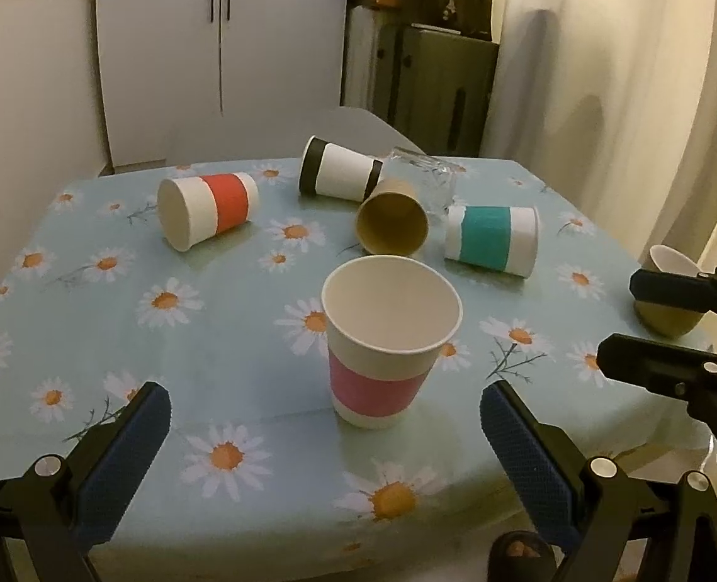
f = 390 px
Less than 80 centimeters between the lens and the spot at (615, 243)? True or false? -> True
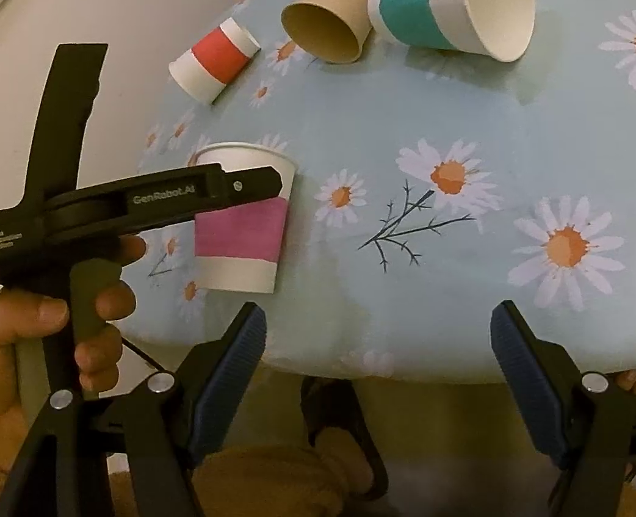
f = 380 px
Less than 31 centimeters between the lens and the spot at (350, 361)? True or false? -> True
